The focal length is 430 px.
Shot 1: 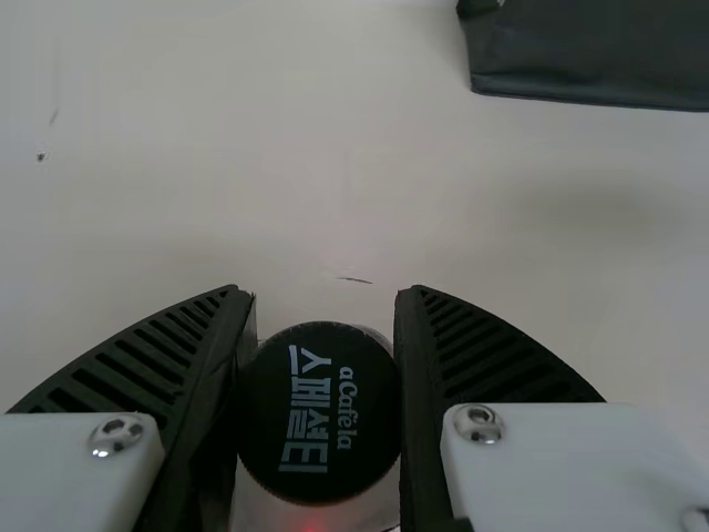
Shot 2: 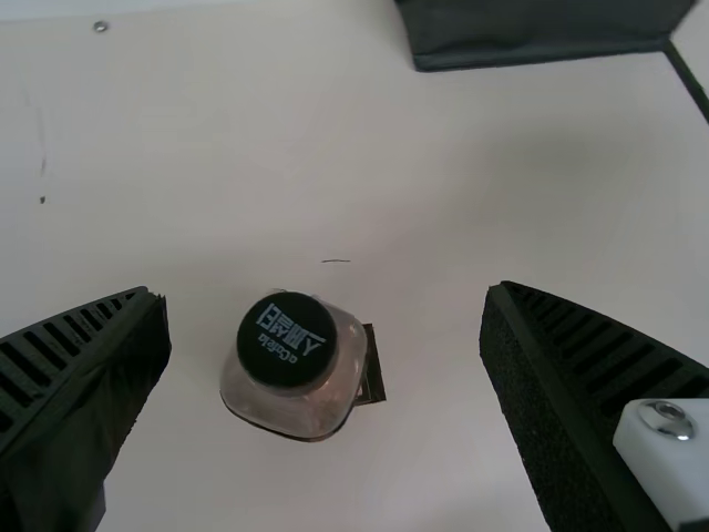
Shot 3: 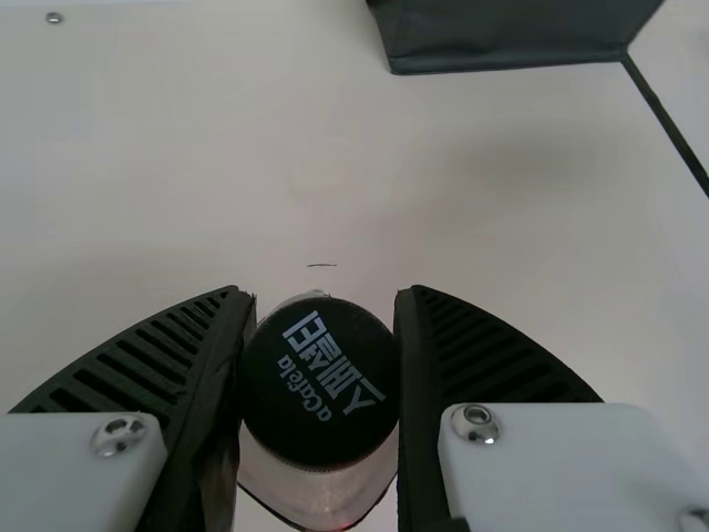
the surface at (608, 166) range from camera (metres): 0.432
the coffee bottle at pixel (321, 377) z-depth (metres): 0.098
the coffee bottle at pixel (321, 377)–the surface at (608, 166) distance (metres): 0.442
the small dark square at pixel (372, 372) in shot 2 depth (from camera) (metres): 0.323
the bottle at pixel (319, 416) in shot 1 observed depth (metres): 0.094
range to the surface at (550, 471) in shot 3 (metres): 0.061
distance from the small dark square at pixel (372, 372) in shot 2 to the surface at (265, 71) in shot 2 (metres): 0.312
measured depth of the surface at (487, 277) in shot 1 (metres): 0.322
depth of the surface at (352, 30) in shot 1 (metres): 0.424
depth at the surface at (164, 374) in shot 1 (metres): 0.089
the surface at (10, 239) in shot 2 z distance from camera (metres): 0.348
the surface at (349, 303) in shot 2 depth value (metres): 0.343
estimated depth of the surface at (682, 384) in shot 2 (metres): 0.073
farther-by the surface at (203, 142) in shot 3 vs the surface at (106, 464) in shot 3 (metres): 0.315
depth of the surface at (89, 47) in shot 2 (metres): 0.432
